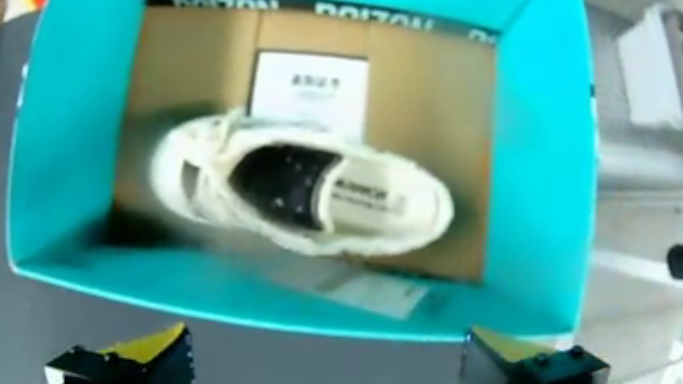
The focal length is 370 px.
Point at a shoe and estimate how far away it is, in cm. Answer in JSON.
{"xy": [319, 192], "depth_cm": 28.3}
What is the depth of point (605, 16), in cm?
34.6
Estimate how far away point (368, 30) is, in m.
0.34
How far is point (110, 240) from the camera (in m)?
0.33
